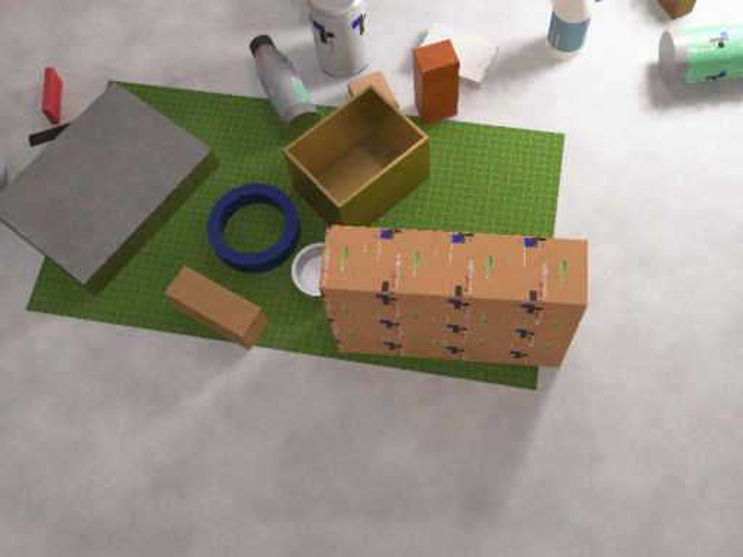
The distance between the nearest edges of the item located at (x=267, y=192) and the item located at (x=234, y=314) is 34 mm.
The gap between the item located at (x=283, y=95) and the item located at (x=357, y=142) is 44 mm.
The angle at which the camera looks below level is 66 deg.
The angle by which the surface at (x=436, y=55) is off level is 0 deg.
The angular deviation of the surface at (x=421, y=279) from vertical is 90 deg.
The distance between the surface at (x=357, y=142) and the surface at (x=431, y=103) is 100 mm.
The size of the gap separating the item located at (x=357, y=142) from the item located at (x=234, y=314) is 127 mm.
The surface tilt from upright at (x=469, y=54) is 90 deg.
